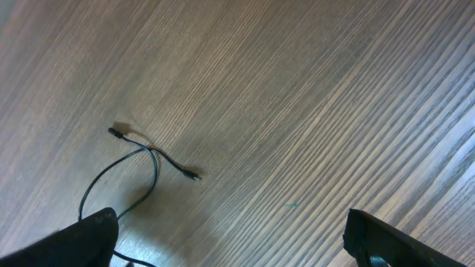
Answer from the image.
- the small plug near (113,130) approach-axis distance ahead of gripper (cm): 23.4
- the small plug near (113,130) offset left or right of the gripper (cm; use signs: + is left): 17.2
